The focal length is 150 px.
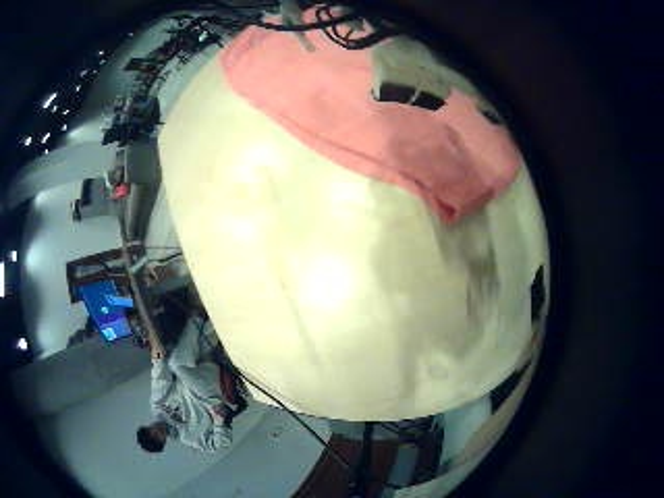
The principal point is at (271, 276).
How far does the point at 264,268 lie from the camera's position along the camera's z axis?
18.1cm

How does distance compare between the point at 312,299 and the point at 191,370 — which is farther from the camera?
the point at 191,370

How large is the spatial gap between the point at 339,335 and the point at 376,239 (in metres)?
0.100

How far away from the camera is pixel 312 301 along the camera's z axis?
15.6 centimetres

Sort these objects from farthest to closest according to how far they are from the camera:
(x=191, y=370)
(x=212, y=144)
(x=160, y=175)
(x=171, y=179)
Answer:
(x=160, y=175), (x=191, y=370), (x=171, y=179), (x=212, y=144)

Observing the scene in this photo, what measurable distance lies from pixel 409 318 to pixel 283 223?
15.0 cm

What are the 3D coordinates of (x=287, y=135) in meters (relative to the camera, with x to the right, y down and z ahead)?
(0.016, -0.141, 0.120)

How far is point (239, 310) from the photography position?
230mm

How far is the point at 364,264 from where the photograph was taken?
4.66 inches

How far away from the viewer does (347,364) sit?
0.489ft

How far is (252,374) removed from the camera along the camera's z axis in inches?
10.51

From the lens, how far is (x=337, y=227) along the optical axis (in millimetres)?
123

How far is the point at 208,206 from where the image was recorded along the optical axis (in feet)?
0.698

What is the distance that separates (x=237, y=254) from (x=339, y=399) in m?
0.245

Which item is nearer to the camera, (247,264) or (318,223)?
(318,223)

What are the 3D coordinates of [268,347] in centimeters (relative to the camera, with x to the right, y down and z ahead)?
(-0.4, 10.5, 21.6)

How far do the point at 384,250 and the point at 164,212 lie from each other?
2760 millimetres

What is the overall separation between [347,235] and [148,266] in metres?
3.015

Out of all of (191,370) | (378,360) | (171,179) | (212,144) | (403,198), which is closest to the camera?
(403,198)

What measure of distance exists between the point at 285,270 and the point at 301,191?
0.266ft

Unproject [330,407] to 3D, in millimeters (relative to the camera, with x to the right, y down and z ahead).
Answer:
(89, 198, 178)

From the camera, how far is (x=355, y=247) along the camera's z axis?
11.9 centimetres

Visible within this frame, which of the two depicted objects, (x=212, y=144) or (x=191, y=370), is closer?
(x=212, y=144)
